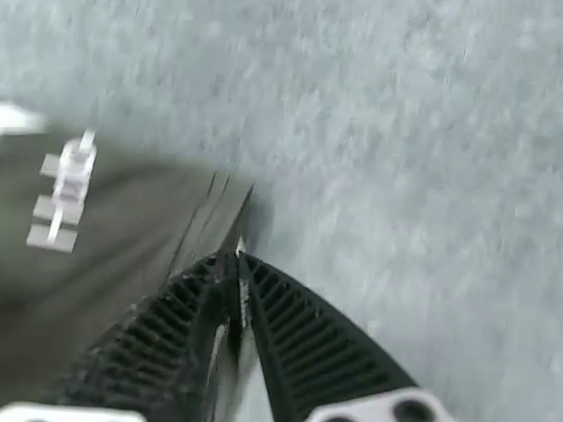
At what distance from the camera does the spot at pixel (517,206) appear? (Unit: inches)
Roughly 9.4 inches

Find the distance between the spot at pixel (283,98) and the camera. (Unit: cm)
Roughly 22.1 centimeters

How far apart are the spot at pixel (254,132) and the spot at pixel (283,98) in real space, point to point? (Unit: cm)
Roughly 2.1 centimeters

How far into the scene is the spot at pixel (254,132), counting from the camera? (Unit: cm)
Roughly 22.3 centimeters

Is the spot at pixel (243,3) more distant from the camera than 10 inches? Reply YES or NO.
NO

